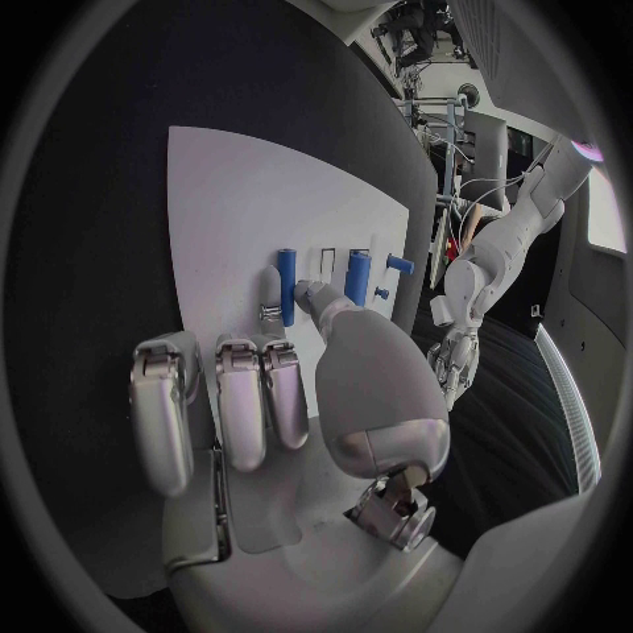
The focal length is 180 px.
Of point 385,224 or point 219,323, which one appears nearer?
point 219,323

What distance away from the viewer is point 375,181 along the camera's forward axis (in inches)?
8.24

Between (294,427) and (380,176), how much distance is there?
0.884 ft

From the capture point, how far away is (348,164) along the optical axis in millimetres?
166

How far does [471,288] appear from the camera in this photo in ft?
0.811

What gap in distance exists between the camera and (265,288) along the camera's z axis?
0.136 meters

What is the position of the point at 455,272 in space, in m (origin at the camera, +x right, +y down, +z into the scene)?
(0.283, -0.068, 0.278)

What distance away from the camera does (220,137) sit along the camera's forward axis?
0.081m

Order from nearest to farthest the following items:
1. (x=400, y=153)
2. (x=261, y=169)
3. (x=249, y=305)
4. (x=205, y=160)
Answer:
(x=205, y=160)
(x=261, y=169)
(x=249, y=305)
(x=400, y=153)

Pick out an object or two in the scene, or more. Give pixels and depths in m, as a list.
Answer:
- peg [285, 276]: 0.138 m

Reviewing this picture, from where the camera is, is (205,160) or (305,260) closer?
(205,160)

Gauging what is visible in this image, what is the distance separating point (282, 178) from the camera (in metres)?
0.120

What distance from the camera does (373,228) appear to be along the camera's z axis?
0.744ft

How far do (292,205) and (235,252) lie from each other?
0.056 m

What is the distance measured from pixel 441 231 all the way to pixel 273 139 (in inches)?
68.03

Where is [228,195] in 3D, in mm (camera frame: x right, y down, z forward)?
(-53, -62, 97)

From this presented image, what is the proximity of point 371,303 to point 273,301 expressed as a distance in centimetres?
18.0

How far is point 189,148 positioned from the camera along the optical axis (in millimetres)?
70
